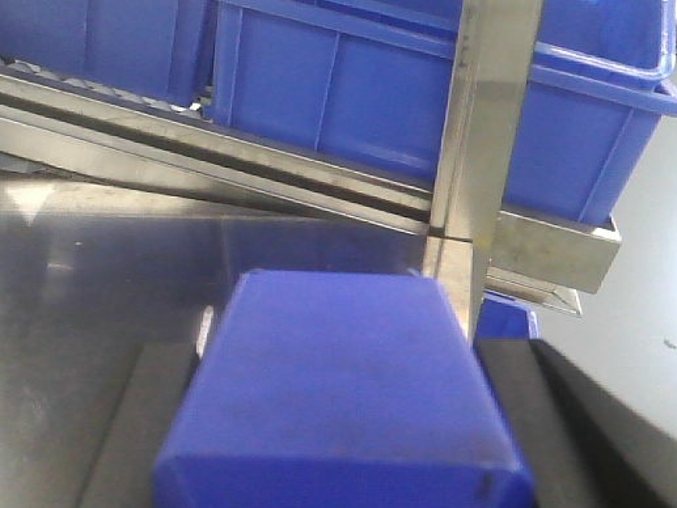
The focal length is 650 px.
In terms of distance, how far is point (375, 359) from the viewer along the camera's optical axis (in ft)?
0.31

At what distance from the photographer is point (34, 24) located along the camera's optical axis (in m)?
0.72

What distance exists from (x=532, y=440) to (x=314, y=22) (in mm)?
590

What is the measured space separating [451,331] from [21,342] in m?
0.44

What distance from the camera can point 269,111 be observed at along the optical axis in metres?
0.69

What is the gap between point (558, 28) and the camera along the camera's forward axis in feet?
2.79

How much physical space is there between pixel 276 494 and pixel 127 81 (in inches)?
29.42

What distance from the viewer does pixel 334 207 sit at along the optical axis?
662mm

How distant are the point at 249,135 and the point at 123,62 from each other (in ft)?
0.59

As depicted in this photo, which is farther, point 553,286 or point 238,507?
point 553,286

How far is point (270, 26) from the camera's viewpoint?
638 millimetres

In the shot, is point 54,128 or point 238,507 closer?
point 238,507

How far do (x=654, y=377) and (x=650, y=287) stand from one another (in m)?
0.43

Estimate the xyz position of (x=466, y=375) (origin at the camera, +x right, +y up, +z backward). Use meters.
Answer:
(0.018, -0.017, -0.091)

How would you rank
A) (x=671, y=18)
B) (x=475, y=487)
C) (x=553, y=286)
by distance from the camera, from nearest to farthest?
(x=475, y=487)
(x=671, y=18)
(x=553, y=286)

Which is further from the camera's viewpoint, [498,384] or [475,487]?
[498,384]

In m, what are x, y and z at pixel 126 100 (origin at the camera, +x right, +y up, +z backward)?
(-0.234, 0.170, -0.704)

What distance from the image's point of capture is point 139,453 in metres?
0.09

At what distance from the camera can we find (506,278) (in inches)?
28.47

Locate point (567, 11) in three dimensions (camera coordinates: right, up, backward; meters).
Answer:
(0.309, 0.328, -0.858)

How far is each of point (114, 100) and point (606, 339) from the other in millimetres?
1507

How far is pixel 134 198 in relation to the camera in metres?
0.66

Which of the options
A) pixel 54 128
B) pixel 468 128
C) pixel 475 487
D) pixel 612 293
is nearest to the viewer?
pixel 475 487
